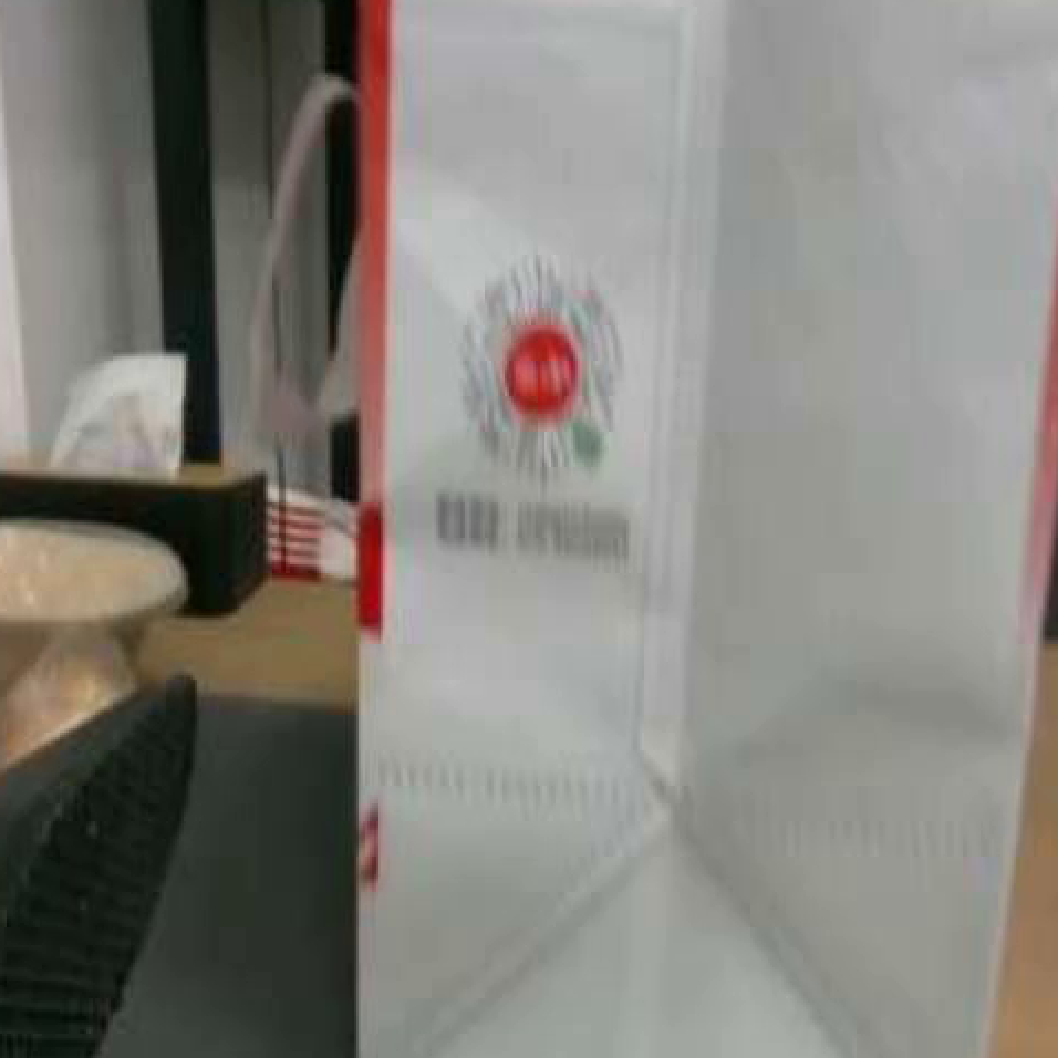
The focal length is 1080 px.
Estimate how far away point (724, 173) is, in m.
0.280
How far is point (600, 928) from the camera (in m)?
0.327
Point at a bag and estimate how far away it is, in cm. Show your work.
Pixel: (727, 282)
Edges: (363, 515), (1047, 562)
Span in pixels = √((1047 - 363)² + (562 - 515)²) = 686 px
True span ≈ 18.3 cm
Depth = focal length · true span / span in pixels = 1080 · 18.3 / 686 = 28.8 cm
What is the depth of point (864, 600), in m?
0.291
